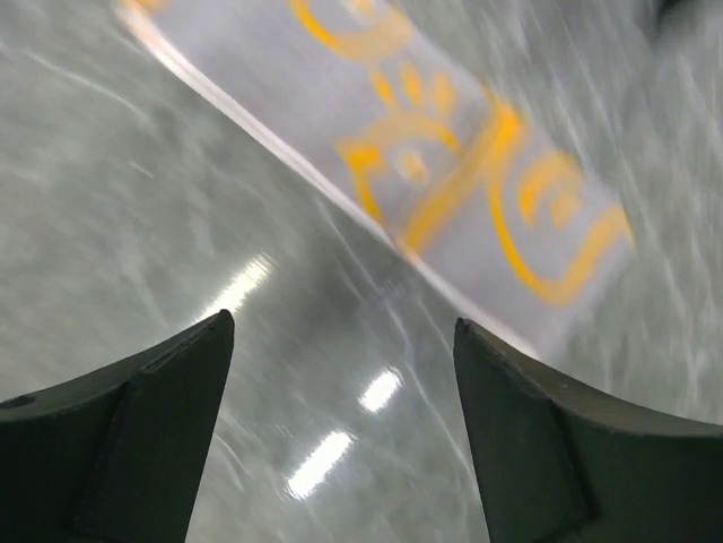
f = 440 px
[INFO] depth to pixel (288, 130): 28.6 centimeters.
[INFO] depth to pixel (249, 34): 28.4 centimeters.
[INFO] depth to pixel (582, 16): 31.5 centimeters.
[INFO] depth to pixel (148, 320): 27.3 centimeters.
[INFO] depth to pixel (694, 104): 32.5 centimeters.
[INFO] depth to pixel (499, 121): 30.3 centimeters.
